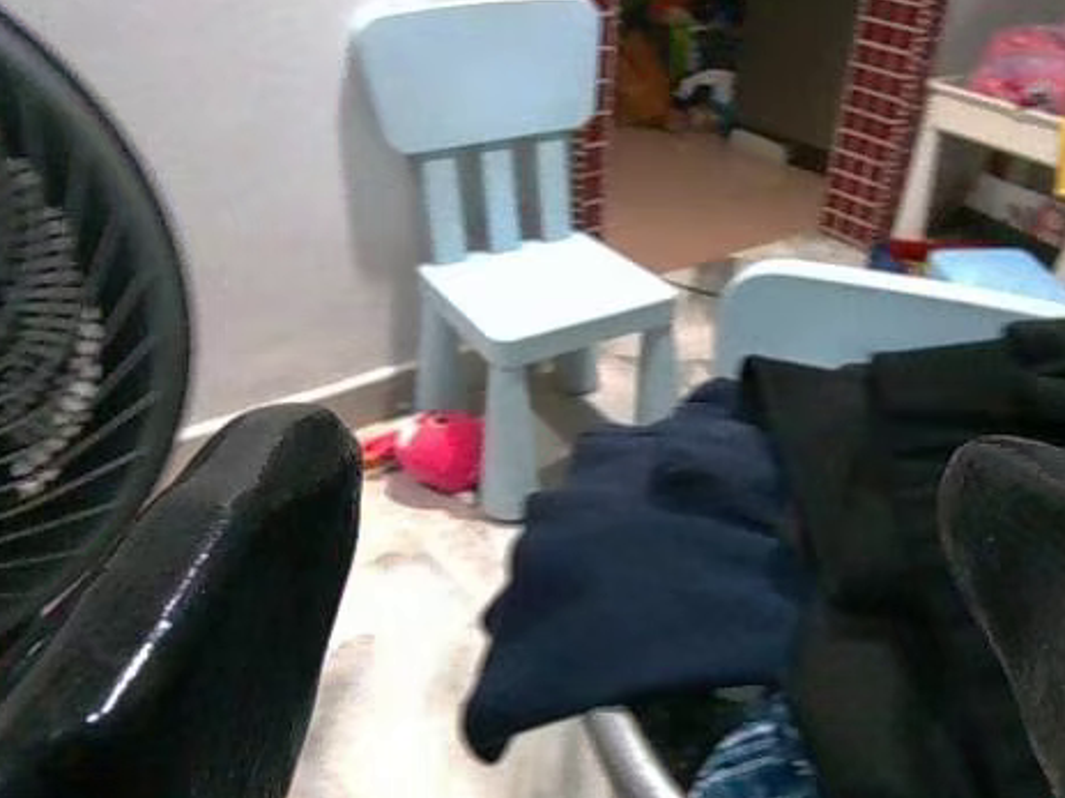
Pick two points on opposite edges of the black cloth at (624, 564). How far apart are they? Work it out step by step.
Actual span: about 13.8 cm
Opposite edges: (494, 600), (785, 520)
Span in the image = sqrt((785 - 494)^2 + (600 - 520)^2) = 302 px
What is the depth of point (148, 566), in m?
0.066
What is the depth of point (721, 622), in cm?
35.6
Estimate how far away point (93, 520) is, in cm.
35.8
